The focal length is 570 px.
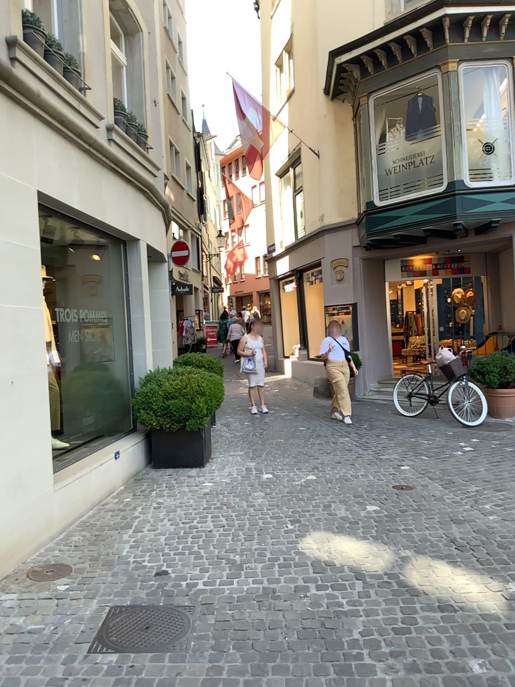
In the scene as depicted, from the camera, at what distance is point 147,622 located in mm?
3133

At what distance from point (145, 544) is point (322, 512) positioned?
4.89 feet

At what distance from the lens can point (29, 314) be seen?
413cm

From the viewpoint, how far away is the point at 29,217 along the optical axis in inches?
166

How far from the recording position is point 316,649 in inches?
111

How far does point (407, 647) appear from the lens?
2830 millimetres

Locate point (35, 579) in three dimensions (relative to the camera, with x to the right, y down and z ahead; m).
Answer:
(-1.44, 1.54, 3.69)

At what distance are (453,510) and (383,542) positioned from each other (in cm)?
94

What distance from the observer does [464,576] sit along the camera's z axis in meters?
3.56

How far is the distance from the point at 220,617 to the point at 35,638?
0.97m

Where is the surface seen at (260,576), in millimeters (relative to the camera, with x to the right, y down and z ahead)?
(10, 1507, 3664)

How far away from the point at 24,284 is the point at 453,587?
137 inches

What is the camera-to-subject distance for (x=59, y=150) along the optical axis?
4820 mm

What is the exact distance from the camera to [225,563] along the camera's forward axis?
3.87m

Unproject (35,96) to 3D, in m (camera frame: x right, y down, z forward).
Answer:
(-1.68, -1.83, 4.29)

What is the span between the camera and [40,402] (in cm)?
422
